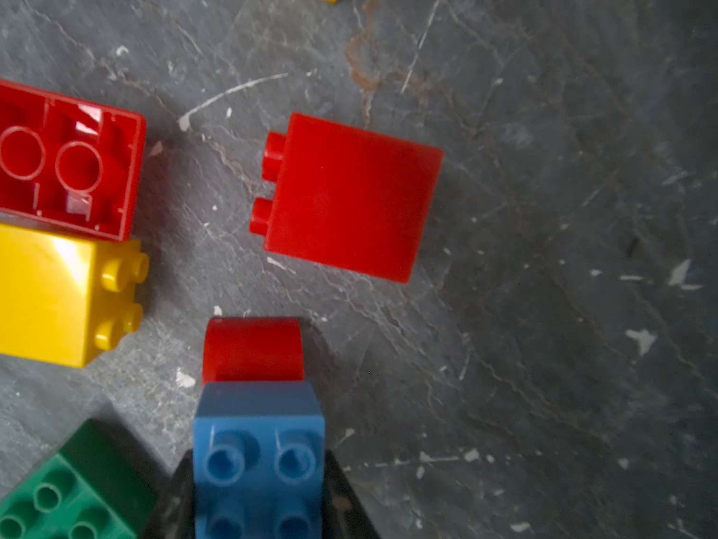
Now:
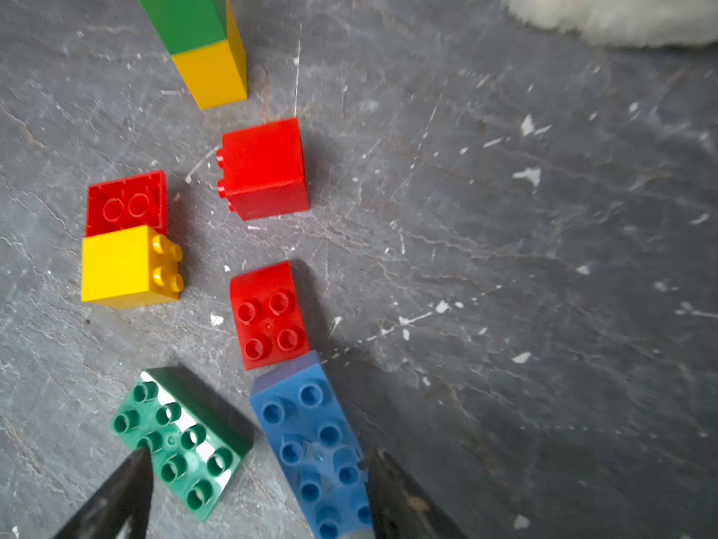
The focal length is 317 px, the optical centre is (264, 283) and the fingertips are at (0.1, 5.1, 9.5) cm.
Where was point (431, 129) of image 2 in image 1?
[576, 221]
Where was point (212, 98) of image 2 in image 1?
out of view
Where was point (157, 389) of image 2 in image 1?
[78, 486]
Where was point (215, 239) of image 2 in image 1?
[210, 257]
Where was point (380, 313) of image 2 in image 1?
[403, 440]
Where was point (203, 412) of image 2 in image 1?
[139, 514]
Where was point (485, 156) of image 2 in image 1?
[613, 292]
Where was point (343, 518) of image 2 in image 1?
out of view
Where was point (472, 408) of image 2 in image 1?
out of view
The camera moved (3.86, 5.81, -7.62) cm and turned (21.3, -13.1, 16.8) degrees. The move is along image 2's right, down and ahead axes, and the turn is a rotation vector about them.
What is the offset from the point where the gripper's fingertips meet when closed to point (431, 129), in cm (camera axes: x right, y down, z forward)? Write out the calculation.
Same point in image 1: (576, 221)
Lens distortion: small
Without the rotation = (576, 221) rotated by (-21.3, 13.1, -16.8) degrees = (706, 218)
Shift in x = 706 - 431 = 275 px
Pixels from centre = 706 - 264 = 442 px
Depth = (focal length × move right - pixels from centre × move ahead) / shift = (317 × 3.86 - 442 × (-7.62)) / 275 = (1223.62 - (-3368.04)) / 275 = 4591.66 / 275 = 16.7 cm
Right of the camera ≈ 8.9 cm
Down from the camera ≈ -7.6 cm
From the fingertips = (right, down, depth) - fingertips = (8.9, -7.6, 16.7) - (0.1, 5.1, 9.5) = (8.8, -12.7, 7.2) cm
Between the fingers? no
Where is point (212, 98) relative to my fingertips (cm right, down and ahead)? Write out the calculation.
Same point in image 1: out of view, so can't triangulate
Estimated depth ≈ 19.4 cm
Right of the camera ≈ -3.2 cm
Down from the camera ≈ -10.6 cm
From the fingertips = (right, down, depth) - fingertips = (-3.2, -10.6, 19.4) - (0.1, 5.1, 9.5) = (-3.3, -15.7, 9.9) cm
Between the fingers? no
